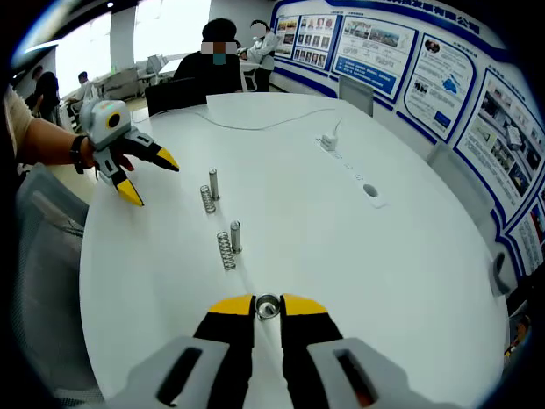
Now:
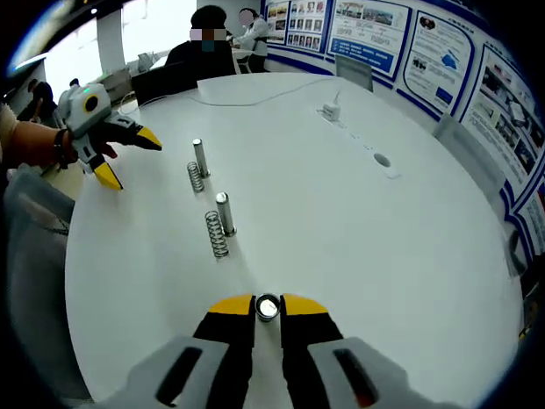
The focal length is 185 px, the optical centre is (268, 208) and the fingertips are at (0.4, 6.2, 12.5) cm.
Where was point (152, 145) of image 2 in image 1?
[170, 166]
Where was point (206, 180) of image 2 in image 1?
[217, 202]
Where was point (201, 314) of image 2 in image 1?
[202, 315]
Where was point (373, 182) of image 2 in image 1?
[363, 209]
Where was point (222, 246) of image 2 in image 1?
[231, 260]
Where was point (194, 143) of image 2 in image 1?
[210, 172]
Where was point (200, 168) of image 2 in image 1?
[212, 193]
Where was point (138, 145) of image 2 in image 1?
[156, 163]
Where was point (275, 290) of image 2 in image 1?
[273, 291]
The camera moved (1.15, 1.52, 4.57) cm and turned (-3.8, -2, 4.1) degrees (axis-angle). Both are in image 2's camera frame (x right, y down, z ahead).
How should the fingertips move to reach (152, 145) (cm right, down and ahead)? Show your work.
In image 1: (170, 166)
Lens distortion: too large to triangulate
Depth by eye: about 21.0 cm
Right of the camera: about -16.1 cm
Down from the camera: about -8.8 cm
From the fingertips = (right, down, depth) - fingertips = (-16.1, -8.8, 21.0) - (0.4, 6.2, 12.5) = (-16.5, -15.0, 8.5) cm
Between the fingers? no
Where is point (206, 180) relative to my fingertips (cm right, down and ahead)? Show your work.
In image 1: (217, 202)
Lens distortion: too large to triangulate
Depth by eye: about 24.4 cm
Right of the camera: about -8.5 cm
Down from the camera: about -3.9 cm
From the fingertips = (right, down, depth) - fingertips = (-8.5, -3.9, 24.4) - (0.4, 6.2, 12.5) = (-8.9, -10.1, 11.9) cm
Between the fingers? no
